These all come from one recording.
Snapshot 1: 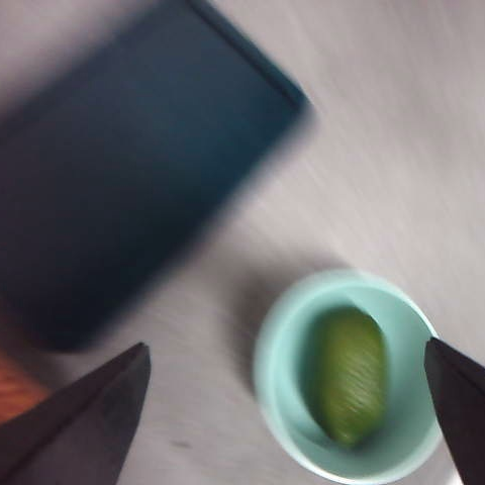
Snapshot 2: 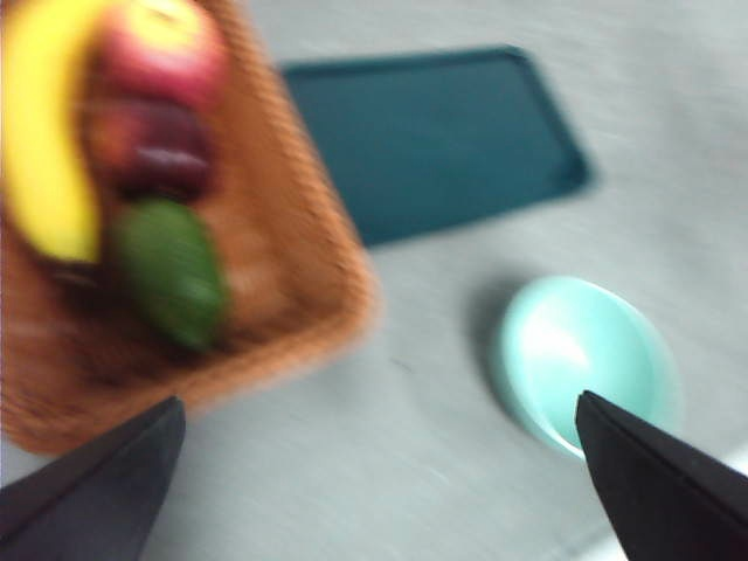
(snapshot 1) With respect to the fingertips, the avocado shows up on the right side of the frame.
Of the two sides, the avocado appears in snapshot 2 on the left.
